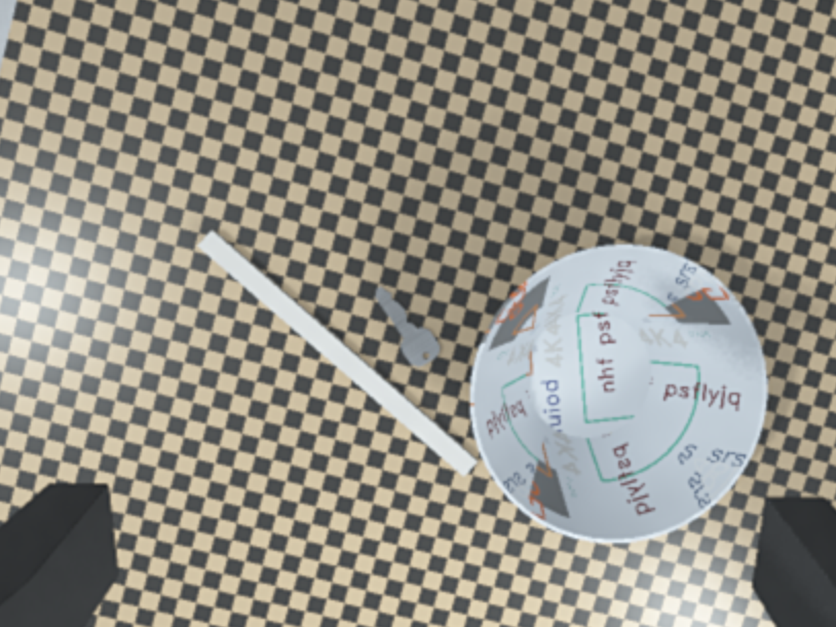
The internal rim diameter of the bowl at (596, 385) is 5.4 inches.
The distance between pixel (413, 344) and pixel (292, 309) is 2.6 inches.
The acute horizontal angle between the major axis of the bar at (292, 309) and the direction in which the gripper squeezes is 41 degrees.
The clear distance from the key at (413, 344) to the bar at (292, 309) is 0.6 inches.
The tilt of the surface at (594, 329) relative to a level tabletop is 0 degrees.
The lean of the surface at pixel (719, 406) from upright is 30 degrees.
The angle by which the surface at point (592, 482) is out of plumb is 32 degrees.
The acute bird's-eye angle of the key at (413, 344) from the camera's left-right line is 56 degrees.
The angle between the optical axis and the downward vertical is 6 degrees.
